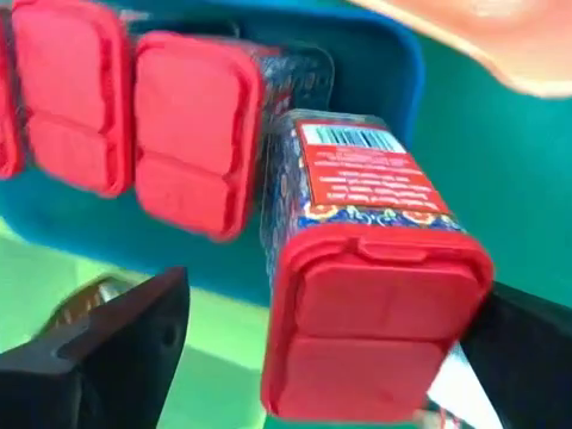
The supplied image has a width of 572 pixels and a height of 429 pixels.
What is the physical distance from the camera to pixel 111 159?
0.442 ft

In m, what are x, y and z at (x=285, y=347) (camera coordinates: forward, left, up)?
(0.085, 0.000, -0.029)

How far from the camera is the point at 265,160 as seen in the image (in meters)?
0.134

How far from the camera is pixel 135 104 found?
0.127m

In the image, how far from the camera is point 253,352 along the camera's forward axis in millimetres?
289

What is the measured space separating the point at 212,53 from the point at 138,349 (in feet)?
0.267

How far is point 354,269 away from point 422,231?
0.056 feet

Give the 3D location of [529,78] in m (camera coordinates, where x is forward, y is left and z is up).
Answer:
(0.100, -0.063, 0.035)

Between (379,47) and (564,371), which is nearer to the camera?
(564,371)

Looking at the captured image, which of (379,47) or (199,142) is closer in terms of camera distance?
(199,142)

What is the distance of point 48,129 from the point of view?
0.457 feet

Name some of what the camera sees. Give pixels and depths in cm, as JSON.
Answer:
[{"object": "blue tray", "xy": [374, 72], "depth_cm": 17.8}]

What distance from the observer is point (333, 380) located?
92 millimetres

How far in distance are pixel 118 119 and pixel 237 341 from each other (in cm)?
20.6

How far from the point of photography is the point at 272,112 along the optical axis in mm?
133

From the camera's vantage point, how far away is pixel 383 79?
0.178 meters

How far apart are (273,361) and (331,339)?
15mm

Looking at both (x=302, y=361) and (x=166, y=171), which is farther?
(x=166, y=171)
